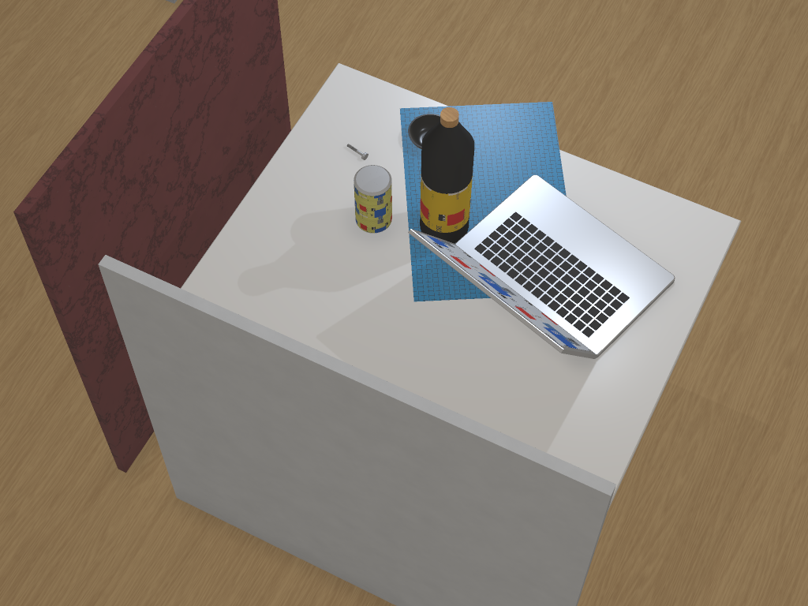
Tell me the distance from the viewpoint to the point at (614, 246). Measure in metres.
Approx. 2.46 meters.
How far from the camera would you say the bottle seen at (447, 178) is in metres?
Approx. 2.30 meters.
Tell me if the laptop seen at (555, 269) is nearer to the camera than 2 meters.
No.
Camera distance of the can seen at (373, 199) in metres?
Approx. 2.39 meters.
Give me the direct distance from the can seen at (373, 199) to the bottle seen at (447, 178). Measure in metres.
Approx. 0.15 meters.
Let me know the depth of the point at (452, 256). Measure in metres.
Approx. 2.29 meters.
How far is it from the point at (452, 256) over to the laptop seen at (555, 269) in metres?
Approx. 0.24 meters.
Is it the point at (489, 402) or the point at (600, 43) that's closer to the camera?
The point at (489, 402).
